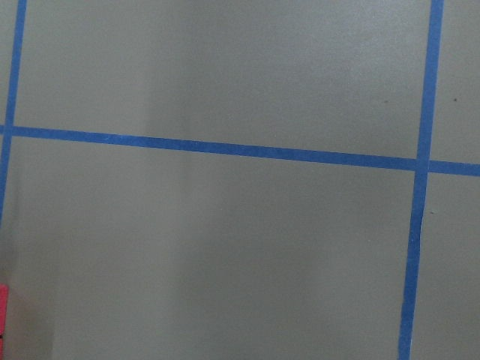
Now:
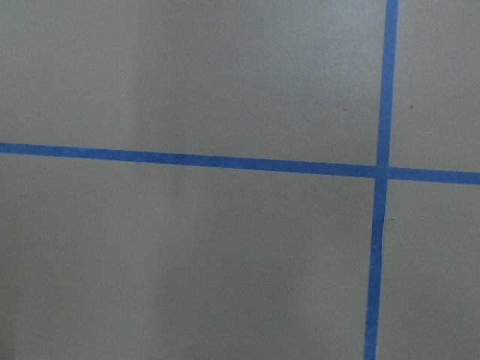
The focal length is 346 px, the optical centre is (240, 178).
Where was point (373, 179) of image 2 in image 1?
[412, 172]
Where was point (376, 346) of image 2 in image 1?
[410, 339]
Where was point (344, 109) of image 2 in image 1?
[385, 100]
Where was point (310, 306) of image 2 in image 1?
[344, 297]
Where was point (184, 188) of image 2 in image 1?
[222, 177]
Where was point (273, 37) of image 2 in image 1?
[314, 28]
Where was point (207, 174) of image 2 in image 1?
[244, 163]
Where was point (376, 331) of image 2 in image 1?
[411, 324]
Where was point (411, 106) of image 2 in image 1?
[454, 99]
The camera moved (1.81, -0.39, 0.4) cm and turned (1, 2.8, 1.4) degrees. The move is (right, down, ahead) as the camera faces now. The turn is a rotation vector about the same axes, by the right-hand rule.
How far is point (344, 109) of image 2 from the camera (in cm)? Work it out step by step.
Match in image 1: (385, 100)
Lens distortion: small
With the camera's turn undone = (385, 100) rotated by (-1, -2.8, -1.4) degrees = (363, 104)
Shift in x = 363 - 344 = 19 px
Pixels from centre = 363 - 240 = 123 px
Depth = (focal length · move right - pixels from centre · move ahead) / shift = (346 · 1.81 - 123 · 0.4) / 19 = (626.26 - 49.2) / 19 = 577.06 / 19 = 30.4 cm
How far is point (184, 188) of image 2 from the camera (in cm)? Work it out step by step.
Match in image 1: (222, 177)
Lens distortion: small
With the camera's turn undone = (222, 177) rotated by (-1, -2.8, -1.4) degrees = (205, 184)
Shift in x = 205 - 184 = 21 px
Pixels from centre = 205 - 240 = -35 px
Depth = (focal length · move right - pixels from centre · move ahead) / shift = (346 · 1.81 - (-35) · 0.4) / 21 = (626.26 - (-14)) / 21 = 640.26 / 21 = 30.5 cm
